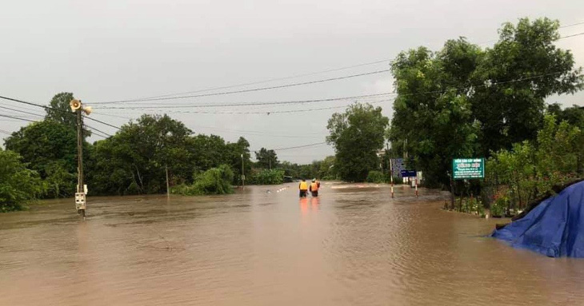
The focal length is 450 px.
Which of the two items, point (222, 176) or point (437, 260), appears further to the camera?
point (222, 176)

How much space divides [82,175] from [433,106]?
1805 centimetres

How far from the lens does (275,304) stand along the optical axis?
6.58 meters

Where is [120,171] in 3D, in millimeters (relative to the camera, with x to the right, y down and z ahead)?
(-20583, 2207, 53531)

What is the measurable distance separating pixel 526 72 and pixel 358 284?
22.6 metres

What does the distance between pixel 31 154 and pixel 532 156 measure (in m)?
54.2

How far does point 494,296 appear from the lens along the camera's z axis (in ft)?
21.7

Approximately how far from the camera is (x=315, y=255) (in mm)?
10250

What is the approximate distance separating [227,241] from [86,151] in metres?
51.6

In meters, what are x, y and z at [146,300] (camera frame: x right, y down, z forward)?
(-2.25, 2.28, 6.92)

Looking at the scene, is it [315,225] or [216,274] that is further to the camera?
[315,225]

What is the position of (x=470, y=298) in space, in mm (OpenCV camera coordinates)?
(2592, 2121, 6500)

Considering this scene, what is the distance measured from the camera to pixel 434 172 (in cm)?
2342

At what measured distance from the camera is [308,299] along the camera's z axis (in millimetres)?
6746

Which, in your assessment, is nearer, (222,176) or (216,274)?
(216,274)

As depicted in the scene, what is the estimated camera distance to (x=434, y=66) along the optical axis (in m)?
23.6

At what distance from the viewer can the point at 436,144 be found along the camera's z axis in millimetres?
22250

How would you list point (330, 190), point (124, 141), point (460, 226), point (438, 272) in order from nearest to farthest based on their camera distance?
point (438, 272) → point (460, 226) → point (330, 190) → point (124, 141)

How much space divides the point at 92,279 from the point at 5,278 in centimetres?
194

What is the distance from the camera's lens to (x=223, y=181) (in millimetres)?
47906

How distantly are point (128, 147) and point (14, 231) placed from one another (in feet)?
119

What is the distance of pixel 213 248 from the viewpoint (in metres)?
11.6

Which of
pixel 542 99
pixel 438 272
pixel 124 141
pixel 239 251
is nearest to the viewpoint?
pixel 438 272
